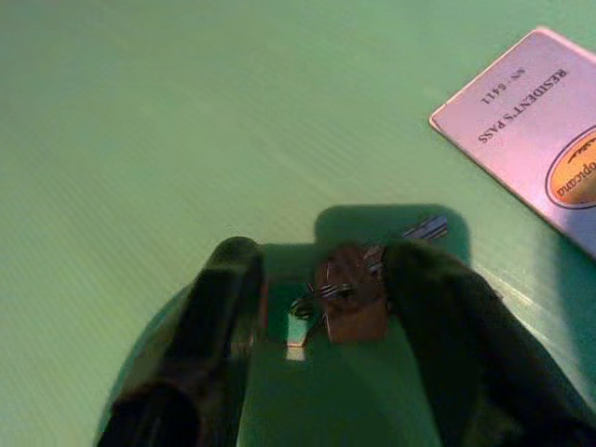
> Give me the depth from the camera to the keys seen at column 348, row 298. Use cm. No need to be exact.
It's about 11 cm away.
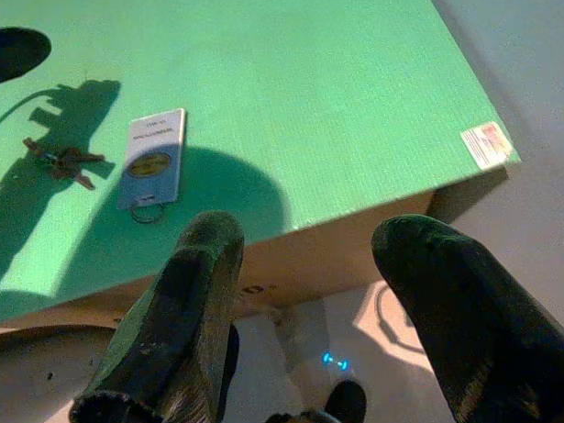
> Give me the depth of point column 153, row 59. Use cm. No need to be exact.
It's about 32 cm away.
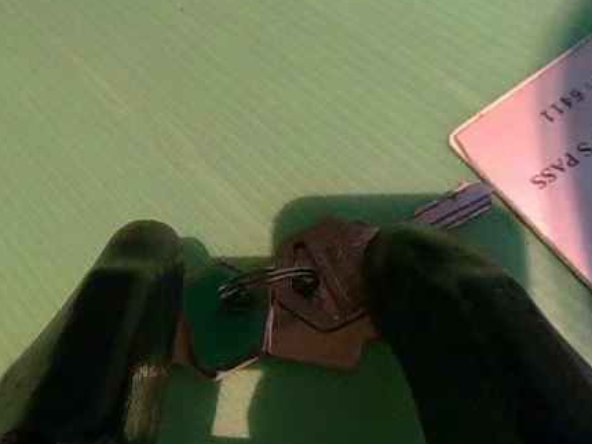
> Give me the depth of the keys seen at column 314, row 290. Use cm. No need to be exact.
It's about 11 cm away.
